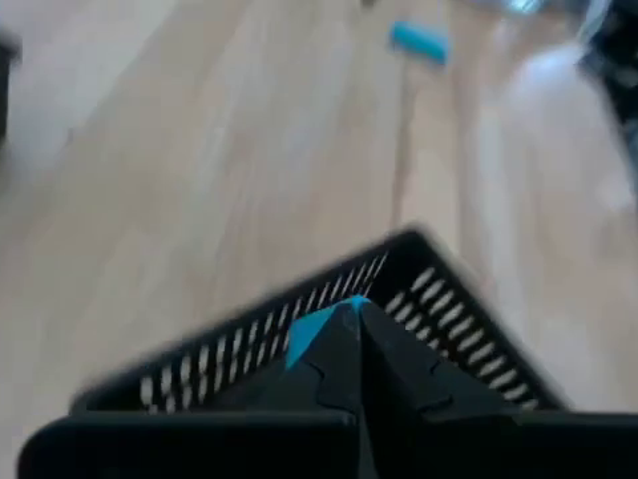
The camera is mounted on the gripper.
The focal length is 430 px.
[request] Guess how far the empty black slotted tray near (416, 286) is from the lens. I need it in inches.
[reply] Its depth is about 7.8 in.
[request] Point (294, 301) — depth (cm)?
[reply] I'd estimate 17.0 cm.
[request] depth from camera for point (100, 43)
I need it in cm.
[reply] I'd estimate 27.4 cm.
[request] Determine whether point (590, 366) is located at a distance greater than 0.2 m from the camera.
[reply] Yes
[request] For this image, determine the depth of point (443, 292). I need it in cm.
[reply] Around 19.1 cm.
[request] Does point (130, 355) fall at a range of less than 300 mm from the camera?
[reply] Yes
